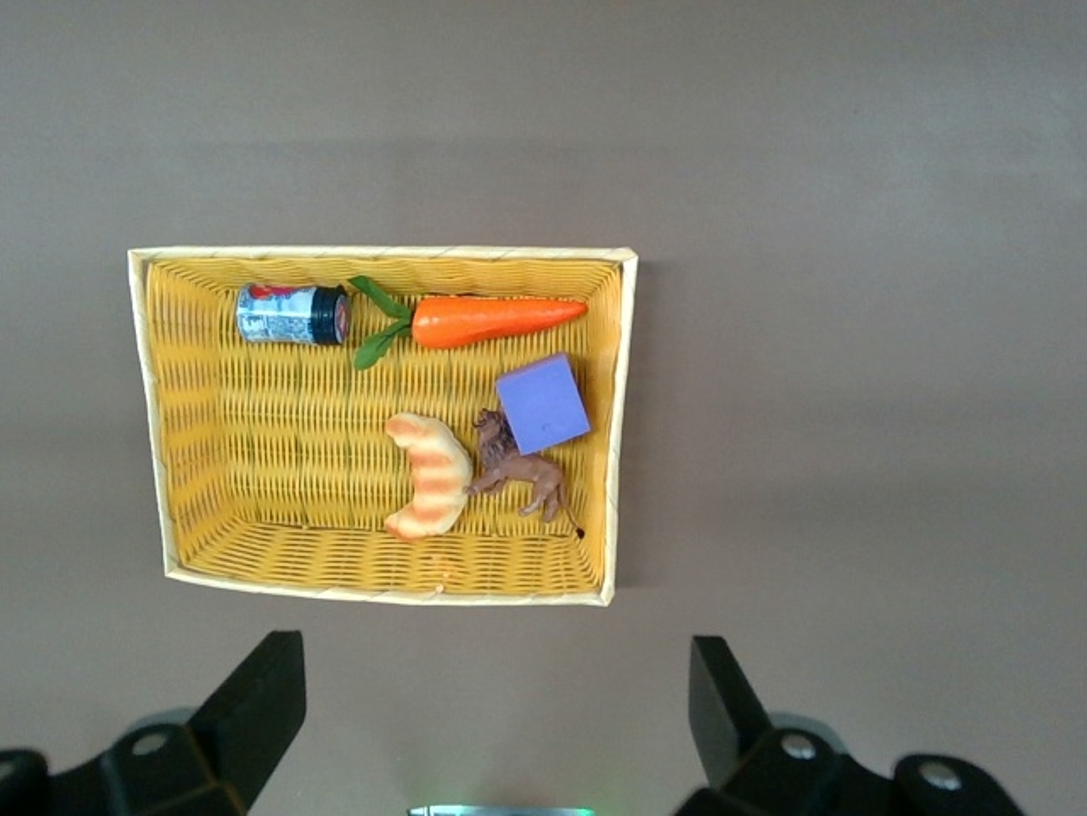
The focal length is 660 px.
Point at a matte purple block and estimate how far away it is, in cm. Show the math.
Position in the image: (540, 400)
Edges: (529, 366), (557, 444)
Apparent span = √((557 - 529)² + (444 - 366)²) = 83 px
Actual span ≈ 6.5 cm
Depth = focal length · actual span / apparent span = 660 · 6.5 / 83 = 51.7 cm
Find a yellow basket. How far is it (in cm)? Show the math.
Position in the image: (281, 475)
Edges: (150, 423), (620, 428)
Apparent span = √((620 - 150)² + (428 - 423)²) = 470 px
Actual span ≈ 38.6 cm
Depth = focal length · actual span / apparent span = 660 · 38.6 / 470 = 54.2 cm
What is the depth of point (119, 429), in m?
0.600
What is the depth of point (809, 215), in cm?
53.0
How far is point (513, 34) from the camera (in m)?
0.515
